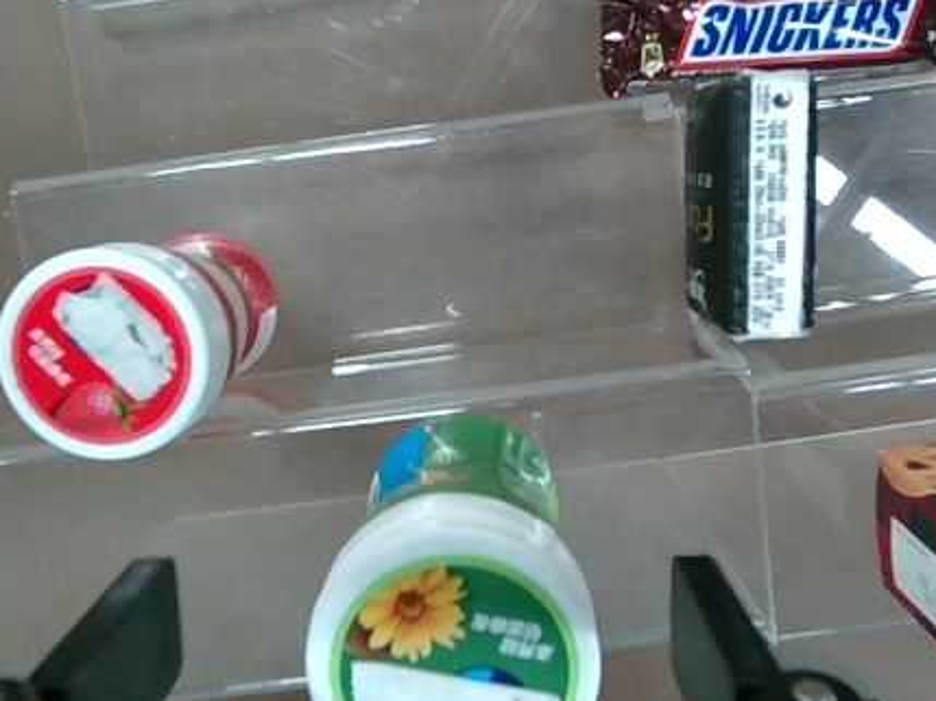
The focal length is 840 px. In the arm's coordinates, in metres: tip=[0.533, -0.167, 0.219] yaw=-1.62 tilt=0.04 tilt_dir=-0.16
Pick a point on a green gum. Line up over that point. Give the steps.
Green gum: pixel (452, 643)
Spot straight below the gripper: (428, 565)
Error right in the picture ≈ 0.005 m
Error up in the picture ≈ -0.012 m
Picture right, in the arm's axes = (cos(yaw), sin(yaw)) = (cos(-1.62), sin(-1.62)) = (-0.049, -0.999)
Picture up, in the arm's axes = (-sin(yaw), cos(yaw)) = (0.999, -0.049)
Move = error right × picture right + error up × picture up = 0.005 × (-0.049, -0.999) + (-0.012) × (0.999, -0.049) = (-0.012, -0.004) m
Target = tip + move = (0.533, -0.167) + (-0.012, -0.004) = (0.521, -0.171) m
Distance to move = √((-0.012)² + (-0.004)²) = 0.013 m
Lined up before the move (within 0.02 m)? 0.013 < 0.02, so yes
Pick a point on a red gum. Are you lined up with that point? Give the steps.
Red gum: pixel (121, 348)
Spot straight below the gripper: (428, 565)
Error right in the picture ≈ -0.079 m
Error up in the picture ≈ 0.032 m
Picture right, in the arm's axes = (cos(yaw), sin(yaw)) = (cos(-1.62), sin(-1.62)) = (-0.049, -0.999)
Picture up, in the arm's axes = (-sin(yaw), cos(yaw)) = (0.999, -0.049)
Move = error right × picture right + error up × picture up = -0.079 × (-0.049, -0.999) + 0.032 × (0.999, -0.049) = (0.036, 0.077) m
Target = tip + move = (0.533, -0.167) + (0.036, 0.077) = (0.569, -0.090) m
Distance to move = √(0.036² + 0.077²) = 0.085 m
Lined up (within 0.02 m)? 0.085 ≥ 0.02, so no
